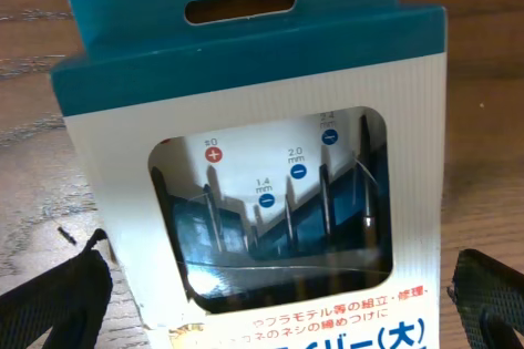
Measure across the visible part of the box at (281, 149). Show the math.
True size: about 7.4 cm
Edges: (76, 149), (443, 149)
Size in pixels = 443 - 76 = 367 px
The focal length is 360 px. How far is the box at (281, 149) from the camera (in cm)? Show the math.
Distance = focal length * true size / size in pixels = 360 * 7.4 / 367 = 7.3 cm
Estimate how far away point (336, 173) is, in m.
0.080
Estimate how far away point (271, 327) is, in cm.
8.7
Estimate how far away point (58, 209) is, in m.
0.093
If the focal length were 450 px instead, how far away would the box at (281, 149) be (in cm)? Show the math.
Distance = focal length * true size / size in pixels = 450 * 7.4 / 367 = 9.1 cm
